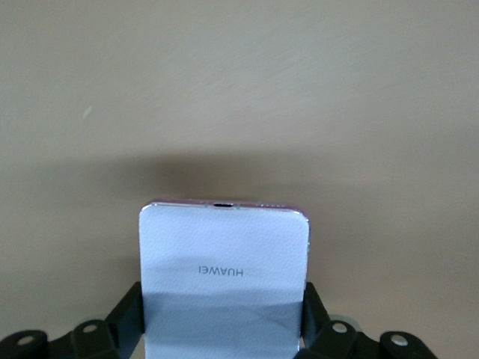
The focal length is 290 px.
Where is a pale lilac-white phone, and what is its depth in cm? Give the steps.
Position in the image: (225, 263)
Edges: (141, 279), (305, 279)
Span in the image = 305 - 141 = 164 px
True span ~ 7.5 cm
Depth = focal length * true span / span in the image = 290 * 7.5 / 164 = 13.3 cm
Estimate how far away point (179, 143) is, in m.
0.187
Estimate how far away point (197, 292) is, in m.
0.132
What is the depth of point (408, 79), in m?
0.187
